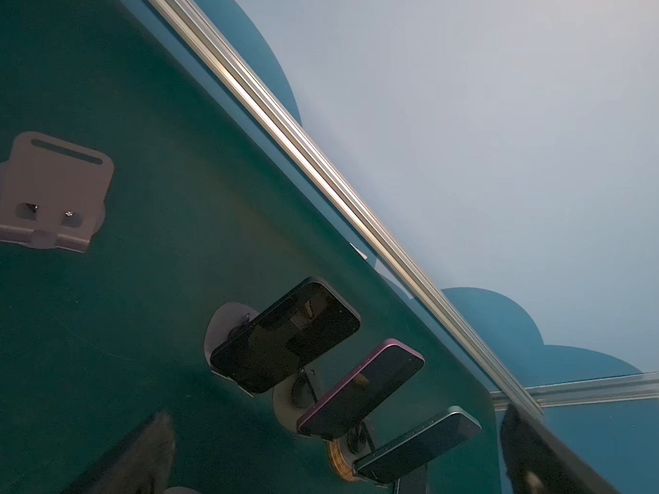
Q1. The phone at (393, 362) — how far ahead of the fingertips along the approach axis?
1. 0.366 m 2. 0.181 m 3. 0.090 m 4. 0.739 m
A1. 2

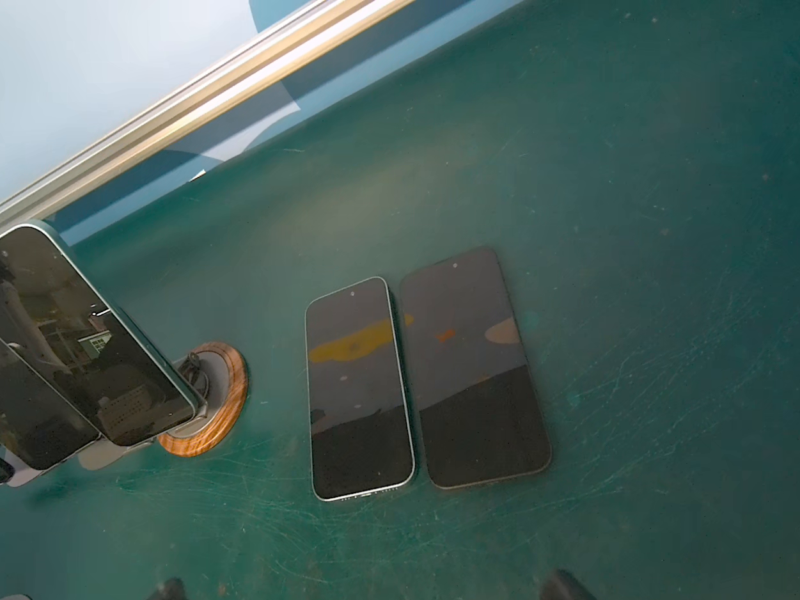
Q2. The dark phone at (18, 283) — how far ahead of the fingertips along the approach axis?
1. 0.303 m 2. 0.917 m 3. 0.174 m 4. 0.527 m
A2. 3

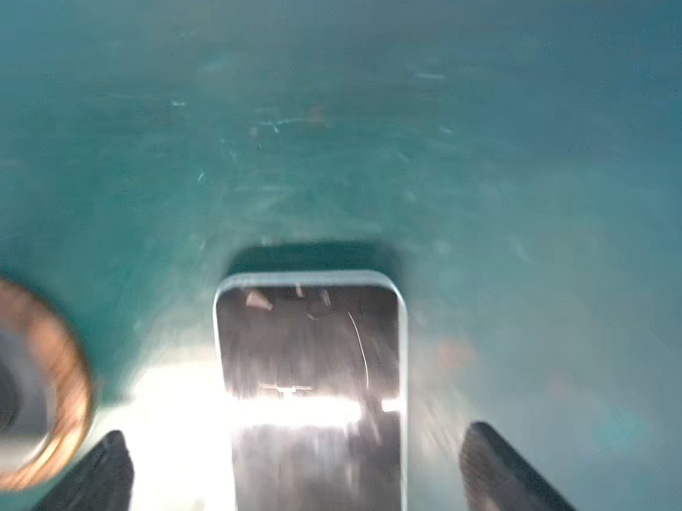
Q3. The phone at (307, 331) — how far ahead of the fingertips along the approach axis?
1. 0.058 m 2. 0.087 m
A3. 1

